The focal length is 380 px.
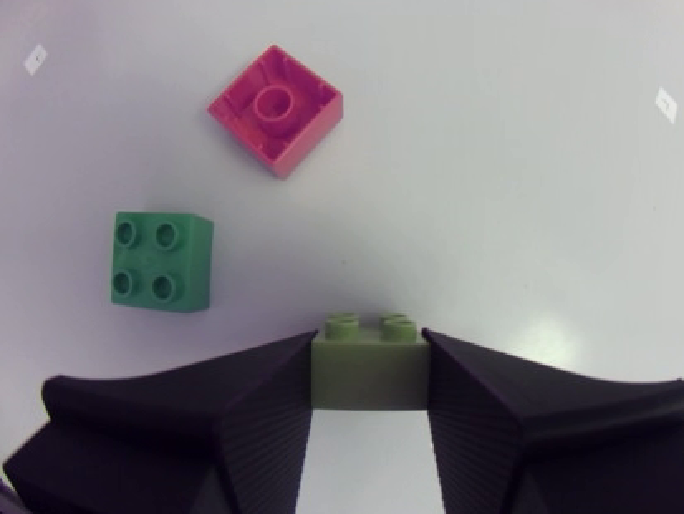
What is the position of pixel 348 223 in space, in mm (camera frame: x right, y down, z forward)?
(2, -12, 130)

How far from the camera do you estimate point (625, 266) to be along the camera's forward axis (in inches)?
5.01

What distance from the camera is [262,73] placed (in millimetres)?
114

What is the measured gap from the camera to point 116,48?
0.136 meters

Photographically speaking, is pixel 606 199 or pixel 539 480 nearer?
pixel 539 480

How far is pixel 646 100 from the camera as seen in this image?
0.428ft

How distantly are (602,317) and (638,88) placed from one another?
0.385 ft

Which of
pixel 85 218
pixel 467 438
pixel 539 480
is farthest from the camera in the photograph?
pixel 85 218

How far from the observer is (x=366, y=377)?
9.4 cm

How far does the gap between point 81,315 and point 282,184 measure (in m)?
0.102

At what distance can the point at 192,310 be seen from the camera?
116 millimetres

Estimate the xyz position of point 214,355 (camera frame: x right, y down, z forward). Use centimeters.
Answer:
(-4.7, 3.6, 12.8)

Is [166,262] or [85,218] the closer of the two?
[166,262]

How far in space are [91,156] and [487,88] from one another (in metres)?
0.169

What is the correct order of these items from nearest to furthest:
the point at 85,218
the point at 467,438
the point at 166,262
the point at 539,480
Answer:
the point at 539,480 → the point at 467,438 → the point at 166,262 → the point at 85,218

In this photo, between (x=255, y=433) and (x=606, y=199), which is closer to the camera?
(x=255, y=433)

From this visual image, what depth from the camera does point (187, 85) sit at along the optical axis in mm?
134

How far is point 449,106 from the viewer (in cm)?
13.1

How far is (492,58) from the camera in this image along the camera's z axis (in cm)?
13.2

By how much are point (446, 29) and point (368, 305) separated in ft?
0.385

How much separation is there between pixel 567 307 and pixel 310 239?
0.102m

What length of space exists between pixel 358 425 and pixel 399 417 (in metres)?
0.015

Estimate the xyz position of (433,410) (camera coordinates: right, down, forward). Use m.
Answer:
(0.023, 0.040, 0.090)
